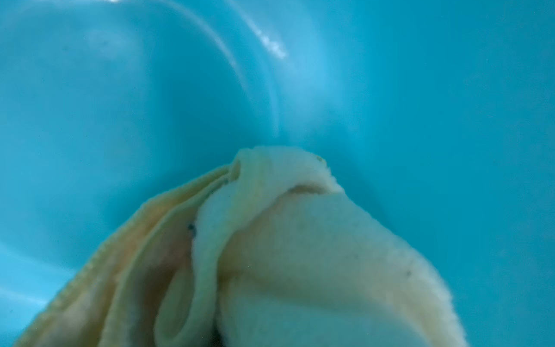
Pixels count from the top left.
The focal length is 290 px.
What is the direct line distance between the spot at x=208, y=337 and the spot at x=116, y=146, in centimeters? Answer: 6.4 cm
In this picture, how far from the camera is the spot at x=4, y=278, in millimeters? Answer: 98 mm
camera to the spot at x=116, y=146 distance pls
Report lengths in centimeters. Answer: 9.5 cm
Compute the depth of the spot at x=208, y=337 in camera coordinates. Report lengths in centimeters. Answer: 7.0 cm
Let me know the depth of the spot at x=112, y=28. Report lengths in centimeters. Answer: 8.2 cm
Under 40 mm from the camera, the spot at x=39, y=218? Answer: no
